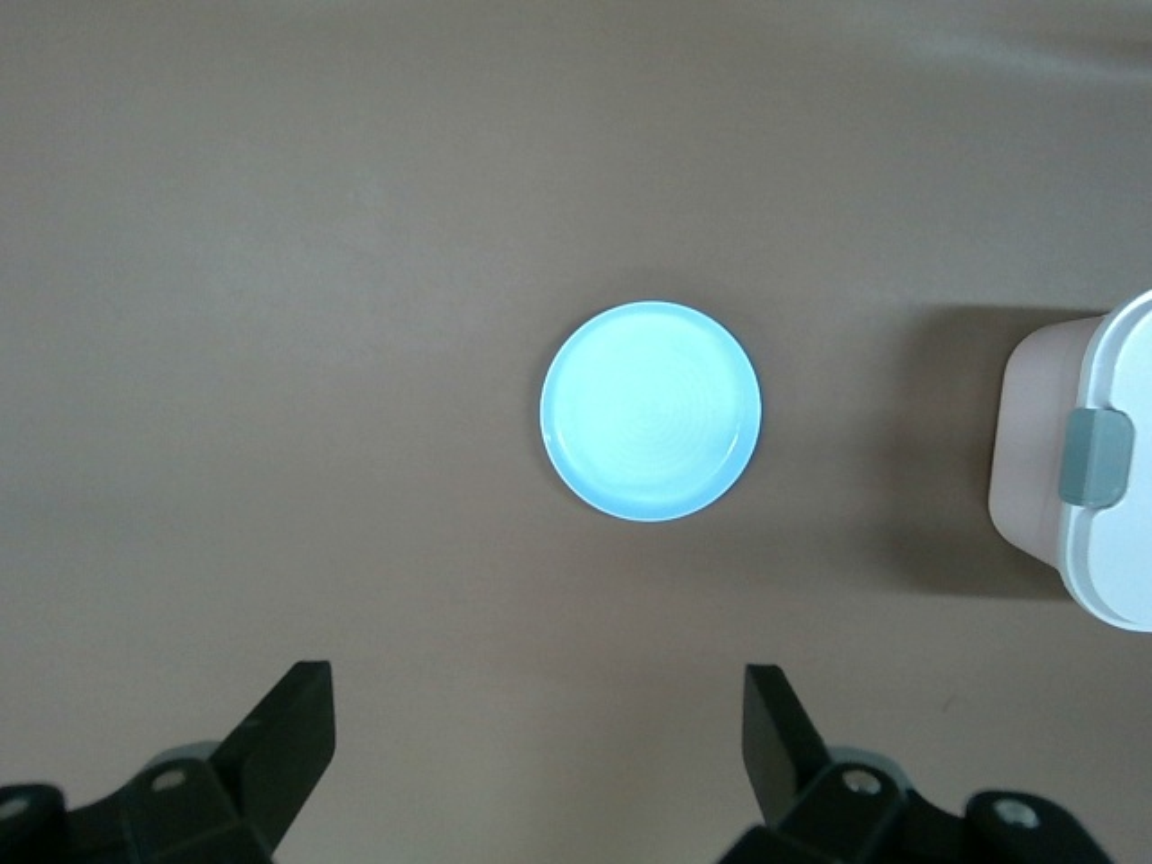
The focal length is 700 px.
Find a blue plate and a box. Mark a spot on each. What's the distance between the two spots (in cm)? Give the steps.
Blue plate: pixel (650, 413), depth ≈ 60.1 cm
Box: pixel (1100, 474), depth ≈ 45.6 cm
Difference in the image plane ≈ 28.7 cm
Depth difference = 60.1 − 45.6 = 14.5 cm
Total distance = √(difference in the image plane² + depth difference²) = √(28.7² + 14.5²) = 32.2 cm
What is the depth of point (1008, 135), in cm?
57.9
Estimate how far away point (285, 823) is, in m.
0.126
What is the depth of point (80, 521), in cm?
61.3
